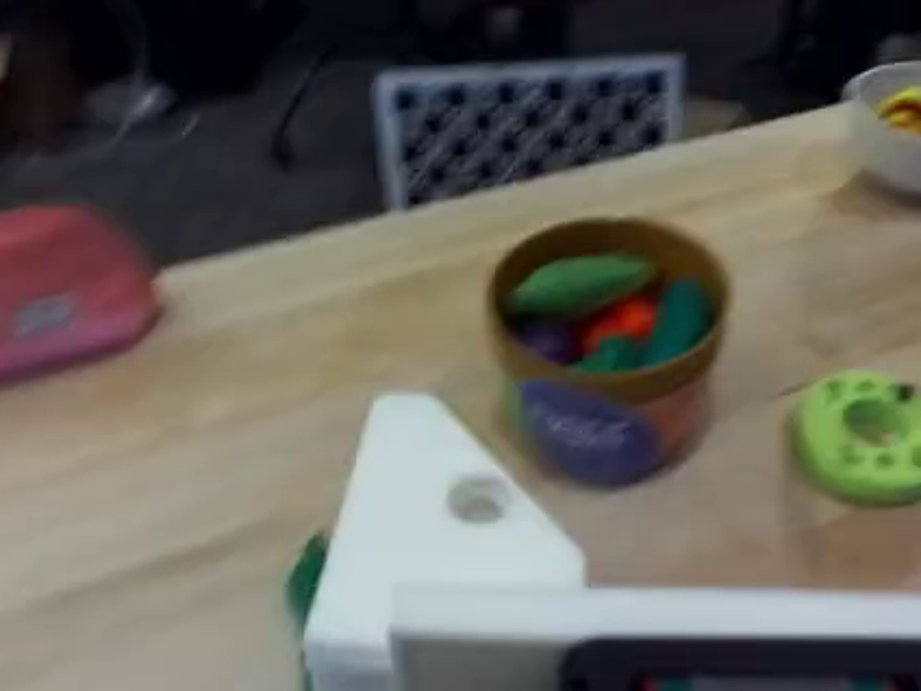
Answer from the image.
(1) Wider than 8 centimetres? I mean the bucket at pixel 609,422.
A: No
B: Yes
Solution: B
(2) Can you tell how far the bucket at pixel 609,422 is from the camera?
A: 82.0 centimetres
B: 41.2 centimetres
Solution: B
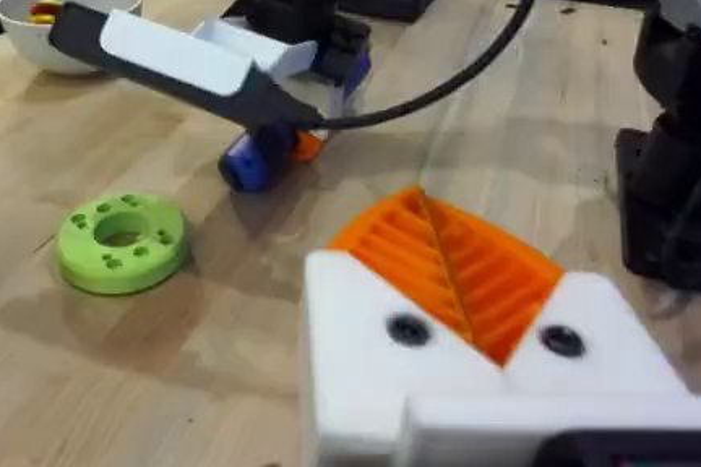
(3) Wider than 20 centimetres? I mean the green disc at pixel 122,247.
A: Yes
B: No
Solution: B
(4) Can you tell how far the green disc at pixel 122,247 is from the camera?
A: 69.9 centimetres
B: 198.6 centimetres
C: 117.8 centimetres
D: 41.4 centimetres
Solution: D
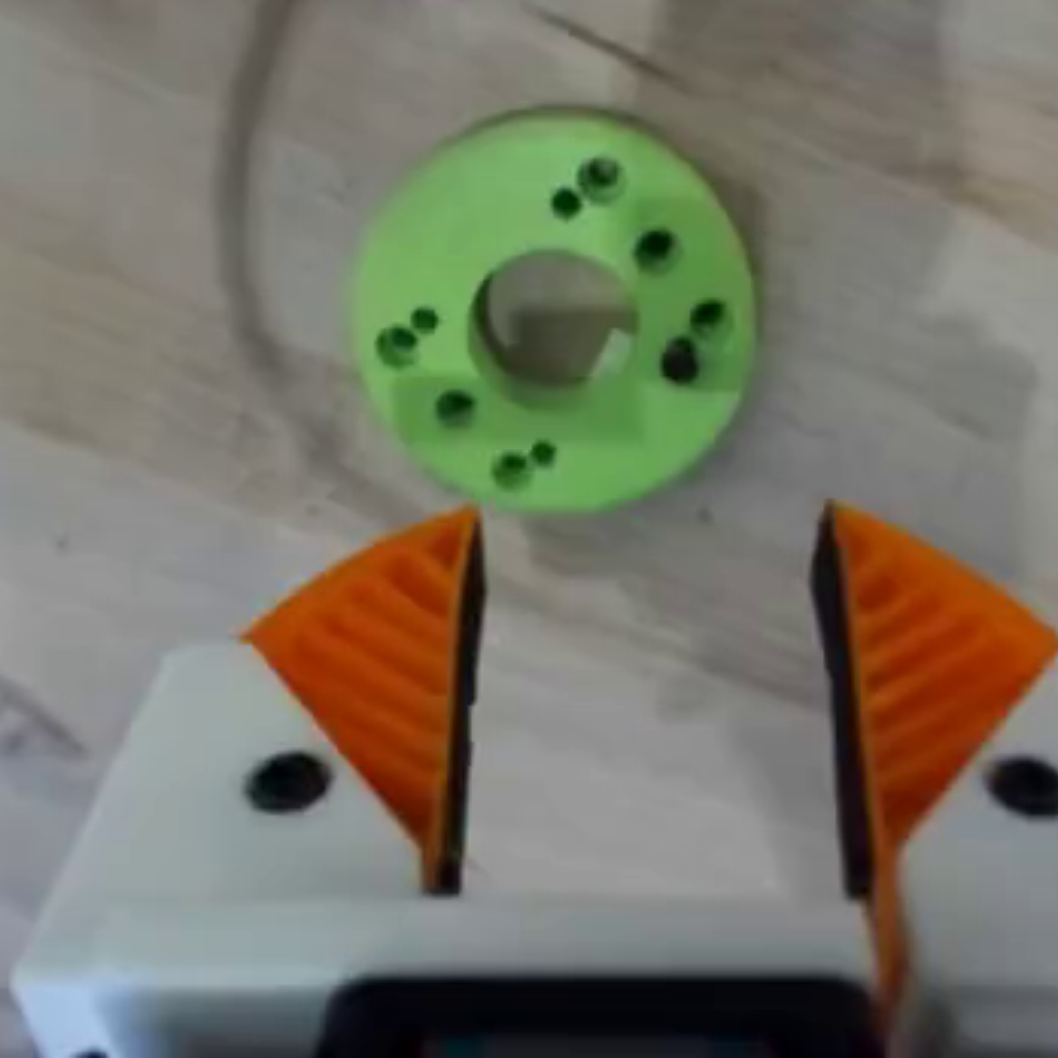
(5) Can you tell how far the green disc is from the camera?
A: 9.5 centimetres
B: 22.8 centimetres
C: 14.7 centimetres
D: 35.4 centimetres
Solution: B
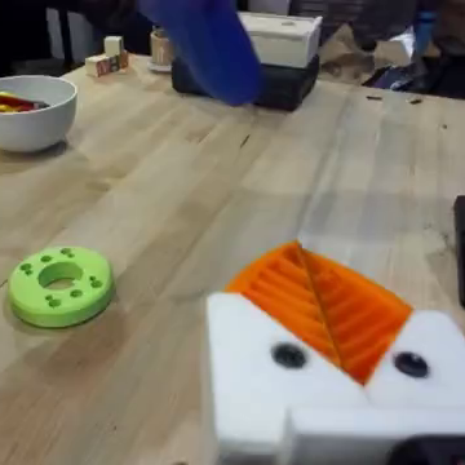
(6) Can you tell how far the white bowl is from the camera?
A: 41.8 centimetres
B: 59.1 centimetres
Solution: B
